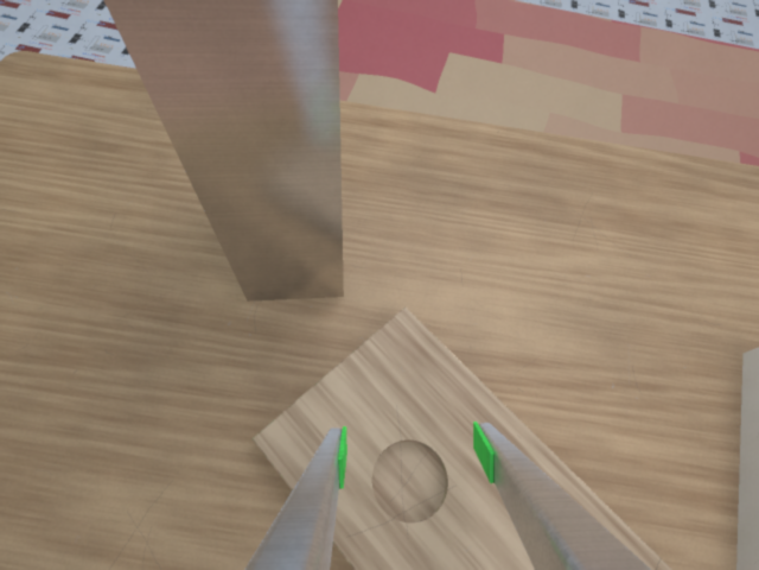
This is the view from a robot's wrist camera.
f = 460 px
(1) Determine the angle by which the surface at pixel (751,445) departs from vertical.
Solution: 0 degrees.
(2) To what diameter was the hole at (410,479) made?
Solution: 1.0 inches.
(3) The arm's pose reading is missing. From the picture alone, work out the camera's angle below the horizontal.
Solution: 64 degrees.
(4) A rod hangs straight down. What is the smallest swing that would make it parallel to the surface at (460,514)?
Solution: 90 degrees.
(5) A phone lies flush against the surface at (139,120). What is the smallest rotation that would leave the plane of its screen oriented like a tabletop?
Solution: 0 degrees.
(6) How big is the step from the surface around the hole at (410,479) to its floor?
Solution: 0.2 inches.
